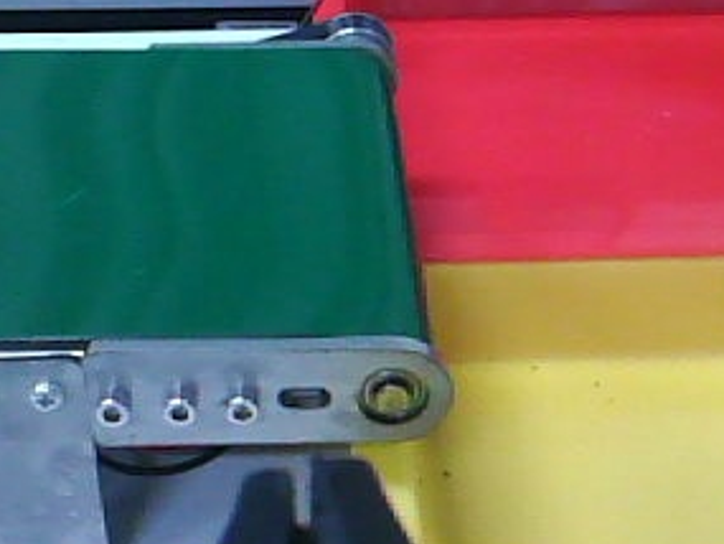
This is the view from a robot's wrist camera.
range to the spot at pixel <524, 100> ... 52 cm
true distance the spot at pixel <598, 136> to the spot at pixel <710, 367> ... 14 cm
the spot at pixel <428, 392> distance to camera ... 28 cm
nearer item, the spot at pixel <598, 136> vs the spot at pixel <435, 324> ... The spot at pixel <435, 324>
nearer of the spot at pixel <710, 367> and the spot at pixel <542, 62> ... The spot at pixel <710, 367>
